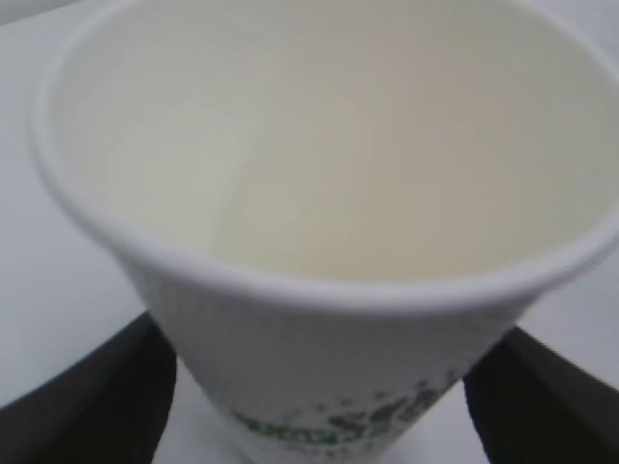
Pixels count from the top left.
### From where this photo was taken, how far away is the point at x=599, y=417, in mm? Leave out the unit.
68

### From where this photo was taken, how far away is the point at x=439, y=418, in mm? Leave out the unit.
145

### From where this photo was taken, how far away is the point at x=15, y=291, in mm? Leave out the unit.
174

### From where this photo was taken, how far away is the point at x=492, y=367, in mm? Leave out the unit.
88

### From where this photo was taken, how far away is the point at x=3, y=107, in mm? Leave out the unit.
249

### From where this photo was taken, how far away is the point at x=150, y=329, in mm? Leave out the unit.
96

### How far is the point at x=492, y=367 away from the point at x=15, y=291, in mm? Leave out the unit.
164

